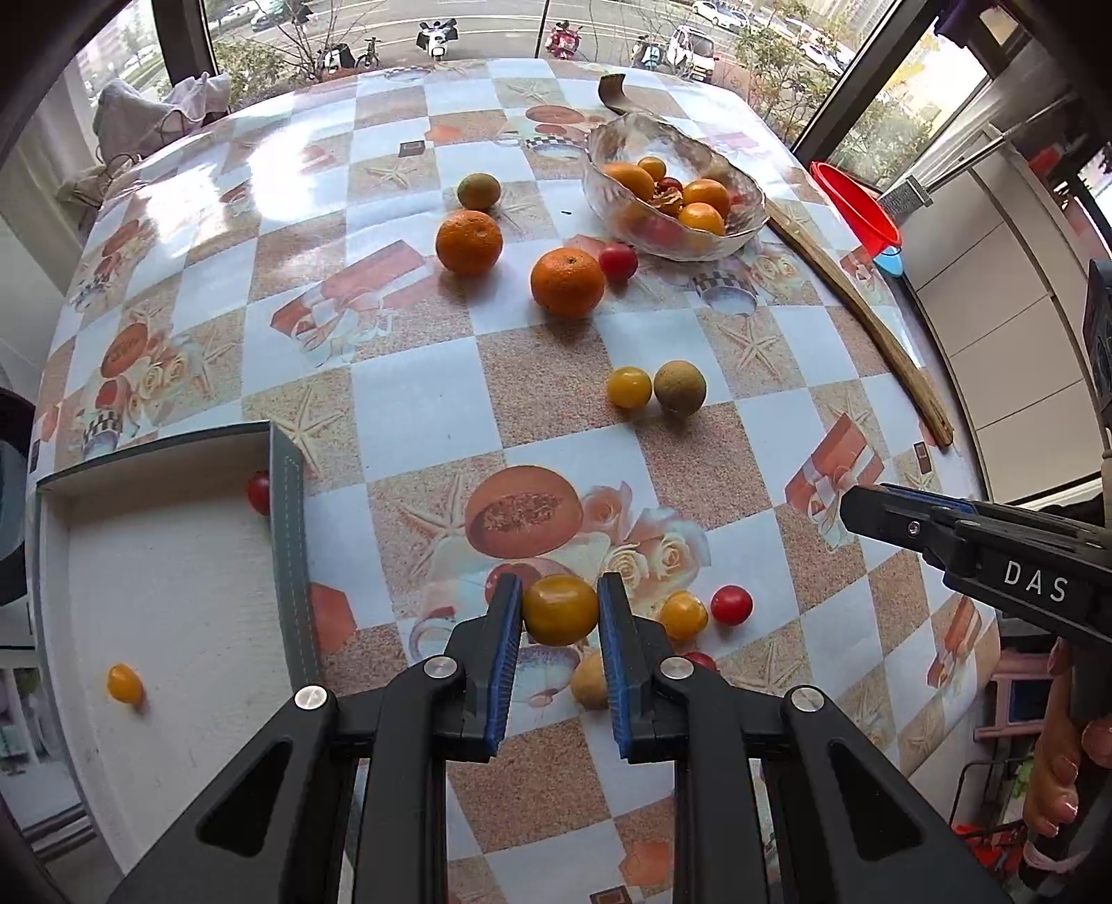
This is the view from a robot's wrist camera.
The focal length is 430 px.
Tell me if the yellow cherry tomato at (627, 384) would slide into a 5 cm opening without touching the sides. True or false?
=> true
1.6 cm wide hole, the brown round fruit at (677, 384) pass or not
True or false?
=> false
